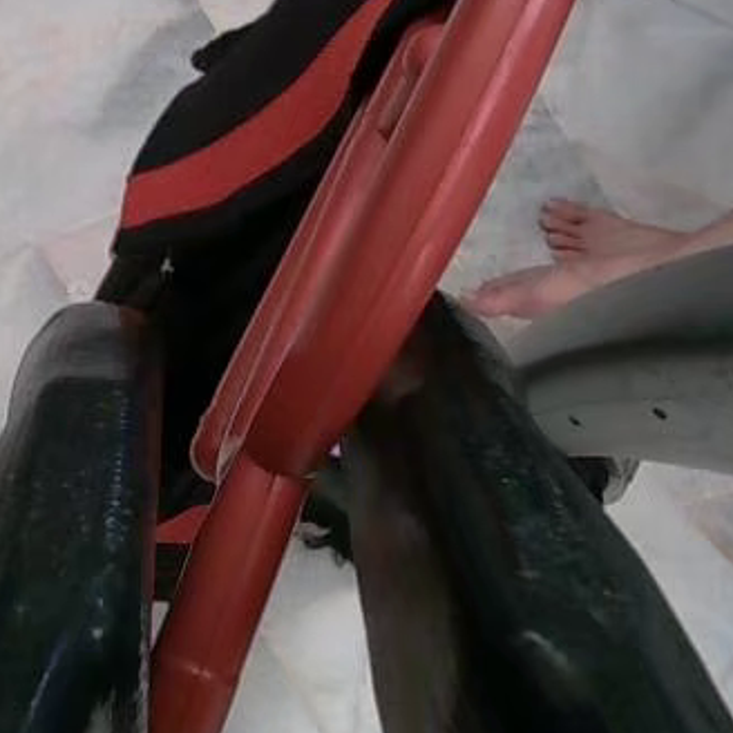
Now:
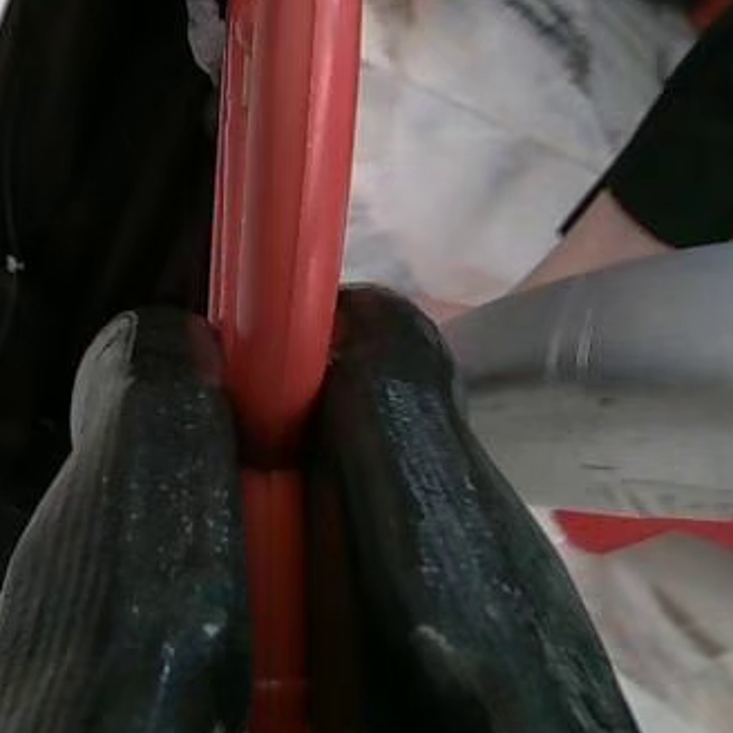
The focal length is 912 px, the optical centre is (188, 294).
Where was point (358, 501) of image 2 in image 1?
on the gripper
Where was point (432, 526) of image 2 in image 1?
on the gripper
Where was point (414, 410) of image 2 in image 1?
on the gripper
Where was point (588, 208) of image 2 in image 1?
out of view
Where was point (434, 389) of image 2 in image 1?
on the gripper
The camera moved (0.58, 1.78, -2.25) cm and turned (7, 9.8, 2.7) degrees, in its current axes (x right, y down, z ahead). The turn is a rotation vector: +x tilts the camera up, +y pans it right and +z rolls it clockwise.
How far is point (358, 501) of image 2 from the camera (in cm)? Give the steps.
In image 1: it moves with the camera, so can't triangulate
Depth by eye ≈ 6.4 cm
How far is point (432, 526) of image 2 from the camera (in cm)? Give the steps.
In image 1: it moves with the camera, so can't triangulate
Depth by eye ≈ 6.0 cm
